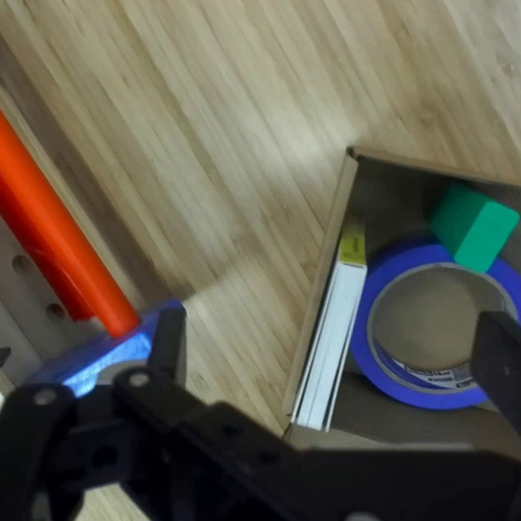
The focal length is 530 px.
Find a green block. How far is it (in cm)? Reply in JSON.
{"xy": [476, 229], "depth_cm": 22.3}
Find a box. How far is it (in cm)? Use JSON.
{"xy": [331, 340], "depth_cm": 23.7}
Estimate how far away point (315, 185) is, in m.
0.325
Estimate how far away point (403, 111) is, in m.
0.303
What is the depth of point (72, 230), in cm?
30.7
